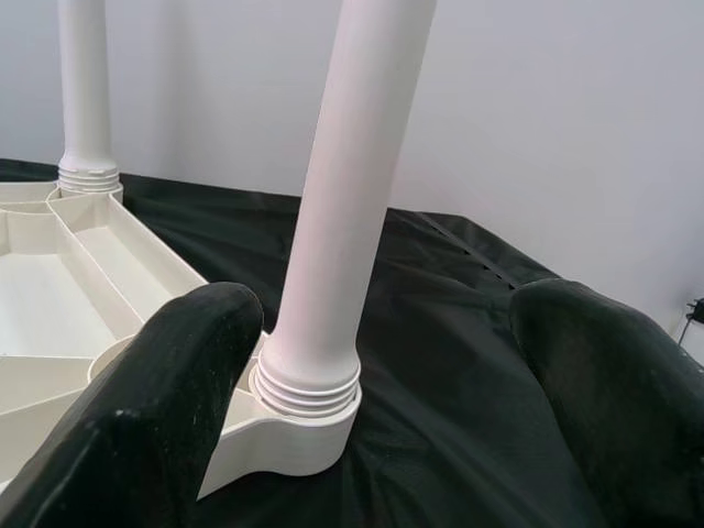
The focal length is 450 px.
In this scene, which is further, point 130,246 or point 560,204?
point 560,204

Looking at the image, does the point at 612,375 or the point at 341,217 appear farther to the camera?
the point at 341,217

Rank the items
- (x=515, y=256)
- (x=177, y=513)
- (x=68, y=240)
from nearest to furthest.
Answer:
(x=177, y=513), (x=68, y=240), (x=515, y=256)

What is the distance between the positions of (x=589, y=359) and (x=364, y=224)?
0.383 feet

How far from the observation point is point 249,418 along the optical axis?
201 millimetres

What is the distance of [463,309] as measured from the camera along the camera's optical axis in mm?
432

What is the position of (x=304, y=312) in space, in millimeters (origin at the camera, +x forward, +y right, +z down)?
(193, -20, 24)

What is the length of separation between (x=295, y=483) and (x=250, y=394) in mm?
47

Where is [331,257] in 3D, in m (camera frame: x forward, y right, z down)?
(0.185, -0.008, 0.001)

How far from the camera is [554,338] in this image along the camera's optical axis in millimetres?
85

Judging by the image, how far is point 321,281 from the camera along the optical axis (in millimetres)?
188

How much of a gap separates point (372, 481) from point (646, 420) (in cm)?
18.1

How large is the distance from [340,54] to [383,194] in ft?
0.181

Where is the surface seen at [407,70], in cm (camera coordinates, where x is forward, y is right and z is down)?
(16.6, 2.2, -7.0)

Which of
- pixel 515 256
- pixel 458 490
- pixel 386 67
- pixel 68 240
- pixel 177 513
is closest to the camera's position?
pixel 177 513

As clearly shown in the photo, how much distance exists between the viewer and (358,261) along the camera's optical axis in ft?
0.613

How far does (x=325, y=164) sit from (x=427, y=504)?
167 mm

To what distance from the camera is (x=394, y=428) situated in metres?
0.255

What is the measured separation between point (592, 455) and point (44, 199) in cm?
46.9

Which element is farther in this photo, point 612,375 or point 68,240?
point 68,240

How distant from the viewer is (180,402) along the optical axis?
0.061 metres

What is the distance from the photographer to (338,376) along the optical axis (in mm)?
201

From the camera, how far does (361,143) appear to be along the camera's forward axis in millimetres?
172
